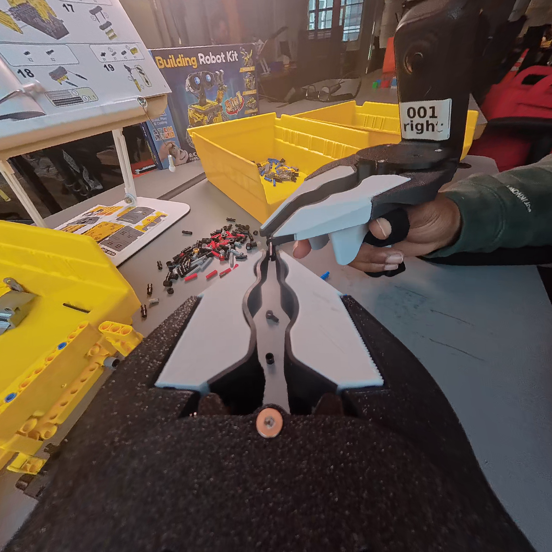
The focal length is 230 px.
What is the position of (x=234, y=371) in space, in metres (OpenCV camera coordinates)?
(-0.012, 0.028, 0.067)

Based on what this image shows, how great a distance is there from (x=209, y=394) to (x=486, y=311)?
0.950ft

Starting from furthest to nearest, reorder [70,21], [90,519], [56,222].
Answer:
[56,222]
[70,21]
[90,519]

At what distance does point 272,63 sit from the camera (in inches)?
31.96

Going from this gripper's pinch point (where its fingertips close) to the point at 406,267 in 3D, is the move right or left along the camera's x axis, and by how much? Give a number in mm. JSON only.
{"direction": "right", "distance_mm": 163}

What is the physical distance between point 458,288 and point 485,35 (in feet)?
0.699

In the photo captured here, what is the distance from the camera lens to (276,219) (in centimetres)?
15.5

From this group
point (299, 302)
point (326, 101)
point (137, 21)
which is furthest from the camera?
point (326, 101)

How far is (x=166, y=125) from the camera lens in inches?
21.81

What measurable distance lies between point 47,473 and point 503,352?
34.9 centimetres

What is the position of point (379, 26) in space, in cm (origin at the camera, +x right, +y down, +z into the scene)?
(174.3, -422.3, 391.7)

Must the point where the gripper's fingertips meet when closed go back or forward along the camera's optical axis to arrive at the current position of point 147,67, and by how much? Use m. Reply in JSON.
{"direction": "forward", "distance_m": 0.184}

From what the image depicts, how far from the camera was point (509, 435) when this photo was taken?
0.161 m

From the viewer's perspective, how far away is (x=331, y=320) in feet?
0.280

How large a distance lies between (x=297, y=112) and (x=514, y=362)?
858 mm

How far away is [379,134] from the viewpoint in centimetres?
37.6

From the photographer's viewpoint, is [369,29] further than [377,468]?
Yes

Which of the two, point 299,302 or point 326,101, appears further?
point 326,101

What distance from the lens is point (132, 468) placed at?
45 mm

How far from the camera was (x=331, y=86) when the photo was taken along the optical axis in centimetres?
81.5

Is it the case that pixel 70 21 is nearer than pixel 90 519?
No

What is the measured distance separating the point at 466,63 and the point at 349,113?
528 mm

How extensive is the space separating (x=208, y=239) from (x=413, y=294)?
0.283 m

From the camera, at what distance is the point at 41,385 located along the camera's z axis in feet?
0.459

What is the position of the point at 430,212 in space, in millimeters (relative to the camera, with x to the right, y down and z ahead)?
(129, -53, 193)

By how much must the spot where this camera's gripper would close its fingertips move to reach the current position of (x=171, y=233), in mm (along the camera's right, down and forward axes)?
(-170, -54, 225)

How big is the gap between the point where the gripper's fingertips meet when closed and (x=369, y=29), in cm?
580.0
